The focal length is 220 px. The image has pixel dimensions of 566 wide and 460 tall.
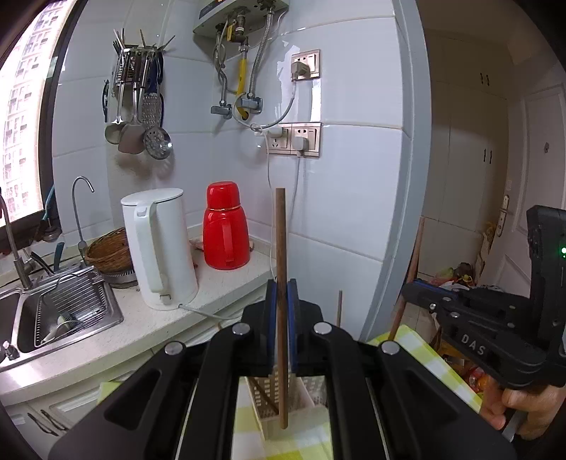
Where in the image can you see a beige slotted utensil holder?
(300,399)

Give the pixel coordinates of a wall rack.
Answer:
(139, 50)

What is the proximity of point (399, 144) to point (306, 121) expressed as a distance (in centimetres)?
23.8

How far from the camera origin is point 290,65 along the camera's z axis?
1.518 feet

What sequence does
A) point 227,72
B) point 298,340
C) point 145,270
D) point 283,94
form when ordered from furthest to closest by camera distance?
point 227,72, point 283,94, point 145,270, point 298,340

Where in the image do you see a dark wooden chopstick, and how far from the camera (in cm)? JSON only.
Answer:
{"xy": [281, 248], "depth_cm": 12.5}

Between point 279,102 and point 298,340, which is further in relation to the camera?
point 279,102

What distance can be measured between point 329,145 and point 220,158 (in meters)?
0.43

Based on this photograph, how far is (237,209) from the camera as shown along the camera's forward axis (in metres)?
0.58

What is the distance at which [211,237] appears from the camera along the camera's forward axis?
56.0 centimetres

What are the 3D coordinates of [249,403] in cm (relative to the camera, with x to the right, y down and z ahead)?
(-6.1, 32.3, 31.8)

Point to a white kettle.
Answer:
[159, 248]

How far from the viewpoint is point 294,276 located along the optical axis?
659mm

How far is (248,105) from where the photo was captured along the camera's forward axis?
0.55m

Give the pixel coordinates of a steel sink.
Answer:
[53, 318]

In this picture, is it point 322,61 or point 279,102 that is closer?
point 322,61

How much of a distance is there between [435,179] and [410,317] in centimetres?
129.4

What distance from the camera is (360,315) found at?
1.783 ft

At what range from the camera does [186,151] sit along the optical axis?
0.69 meters

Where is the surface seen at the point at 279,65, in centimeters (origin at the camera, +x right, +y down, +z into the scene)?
(-0.7, -47.2, 48.4)

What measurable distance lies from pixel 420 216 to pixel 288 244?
40.6cm

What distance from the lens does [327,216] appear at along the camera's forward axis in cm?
53.5

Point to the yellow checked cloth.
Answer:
(304, 446)
